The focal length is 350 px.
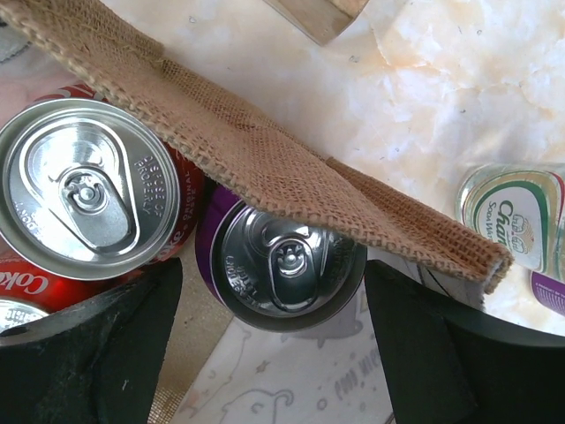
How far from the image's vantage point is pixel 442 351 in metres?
0.078

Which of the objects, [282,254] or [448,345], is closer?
[448,345]

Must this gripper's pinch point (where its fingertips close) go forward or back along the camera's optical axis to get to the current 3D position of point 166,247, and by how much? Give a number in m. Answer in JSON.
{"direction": "back", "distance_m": 0.038}

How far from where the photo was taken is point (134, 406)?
3.95 inches

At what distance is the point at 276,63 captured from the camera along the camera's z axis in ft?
0.692

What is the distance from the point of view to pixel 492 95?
0.240 metres

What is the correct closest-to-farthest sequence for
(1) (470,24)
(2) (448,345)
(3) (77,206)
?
(2) (448,345)
(3) (77,206)
(1) (470,24)

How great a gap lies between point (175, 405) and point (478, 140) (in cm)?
28.2

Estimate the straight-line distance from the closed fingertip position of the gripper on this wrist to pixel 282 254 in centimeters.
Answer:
3.4

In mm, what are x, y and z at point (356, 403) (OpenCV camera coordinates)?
(59, 151, 276)

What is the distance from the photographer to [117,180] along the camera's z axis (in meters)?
0.100

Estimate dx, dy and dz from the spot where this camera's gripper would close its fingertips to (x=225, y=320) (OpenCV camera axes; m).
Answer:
(-0.036, 0.053, 0.090)

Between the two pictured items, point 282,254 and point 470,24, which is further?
point 470,24

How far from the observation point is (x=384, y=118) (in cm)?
23.0

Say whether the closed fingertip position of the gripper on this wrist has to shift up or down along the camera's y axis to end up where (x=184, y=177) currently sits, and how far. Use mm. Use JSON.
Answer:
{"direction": "up", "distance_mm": 32}

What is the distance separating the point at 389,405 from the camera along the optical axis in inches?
11.10

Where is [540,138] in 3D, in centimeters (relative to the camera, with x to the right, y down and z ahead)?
(19.2, -5.7, 25.4)

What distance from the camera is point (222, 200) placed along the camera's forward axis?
0.378 ft

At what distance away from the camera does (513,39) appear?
233 mm

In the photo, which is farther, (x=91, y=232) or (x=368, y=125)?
(x=368, y=125)

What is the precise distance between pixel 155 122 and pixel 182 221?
0.167ft

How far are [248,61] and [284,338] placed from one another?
189 millimetres

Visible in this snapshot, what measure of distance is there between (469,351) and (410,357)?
1.28 inches

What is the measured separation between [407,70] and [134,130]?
0.192m

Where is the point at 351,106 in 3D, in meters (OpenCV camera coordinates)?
(0.045, -0.071, 0.225)

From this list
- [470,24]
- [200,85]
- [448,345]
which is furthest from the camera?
[470,24]

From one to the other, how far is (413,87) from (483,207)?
0.090m
